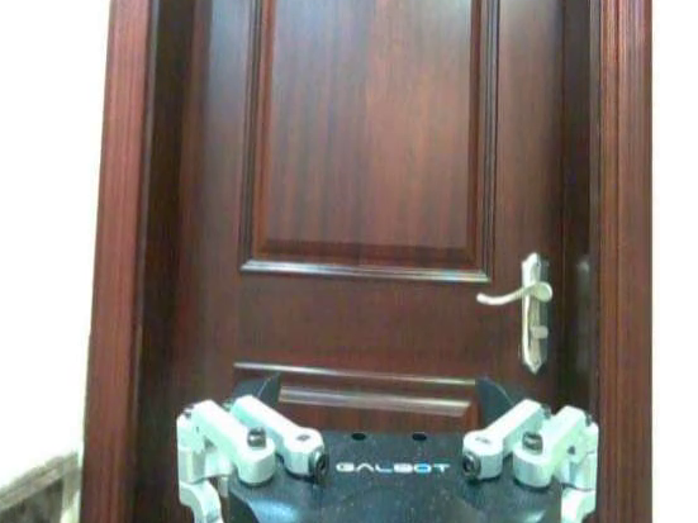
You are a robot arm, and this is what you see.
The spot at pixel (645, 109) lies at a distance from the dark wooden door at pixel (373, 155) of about 16 inches.
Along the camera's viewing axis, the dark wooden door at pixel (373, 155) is 29 inches out.
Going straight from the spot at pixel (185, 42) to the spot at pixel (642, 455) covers 35 inches.
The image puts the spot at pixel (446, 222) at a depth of 28 inches.
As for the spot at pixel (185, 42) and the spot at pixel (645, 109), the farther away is the spot at pixel (185, 42).
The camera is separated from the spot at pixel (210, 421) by 6 inches.
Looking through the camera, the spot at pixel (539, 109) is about 28 inches away.
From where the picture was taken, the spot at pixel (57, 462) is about 24 inches away.
